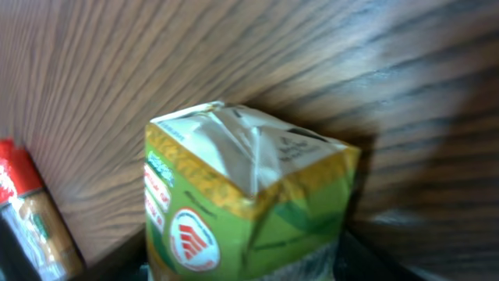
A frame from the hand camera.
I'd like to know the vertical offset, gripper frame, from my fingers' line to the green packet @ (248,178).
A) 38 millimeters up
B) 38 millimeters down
A) 38 millimeters up
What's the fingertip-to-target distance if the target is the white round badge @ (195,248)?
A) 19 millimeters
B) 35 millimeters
B) 35 millimeters
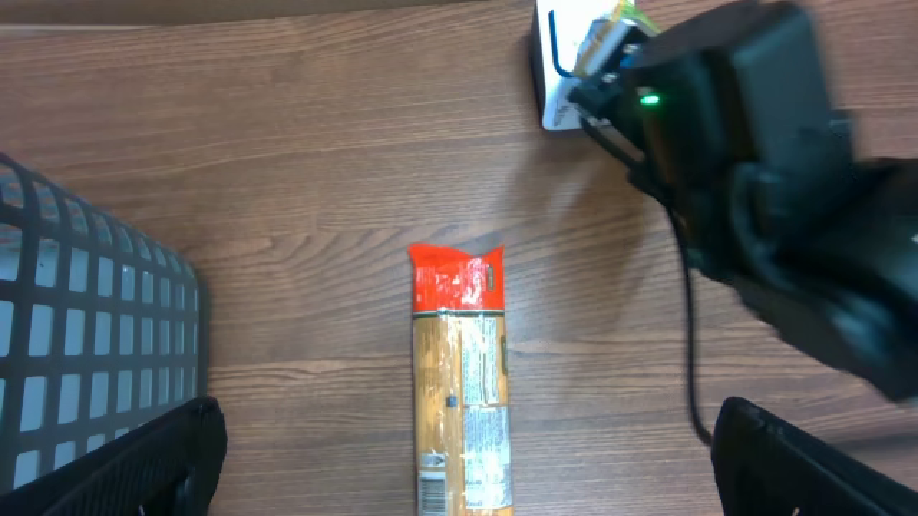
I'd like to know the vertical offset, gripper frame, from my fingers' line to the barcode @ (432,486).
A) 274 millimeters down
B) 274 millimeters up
A) 274 millimeters down
